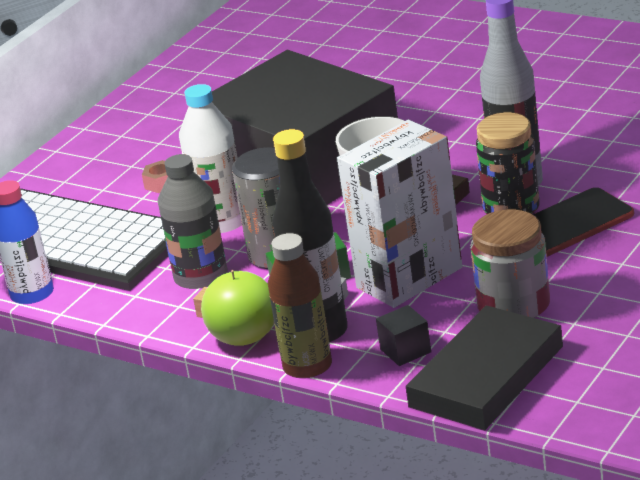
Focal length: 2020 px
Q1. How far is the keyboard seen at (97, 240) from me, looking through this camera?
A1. 2.31 m

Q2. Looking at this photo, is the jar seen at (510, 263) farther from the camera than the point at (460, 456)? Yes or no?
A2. No

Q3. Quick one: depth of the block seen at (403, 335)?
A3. 2.03 m

